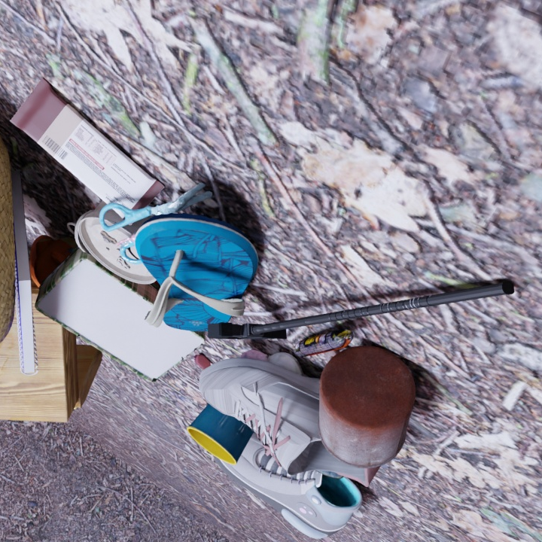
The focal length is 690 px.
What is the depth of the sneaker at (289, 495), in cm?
109.7
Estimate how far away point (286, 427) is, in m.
0.74
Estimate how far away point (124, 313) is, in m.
0.86
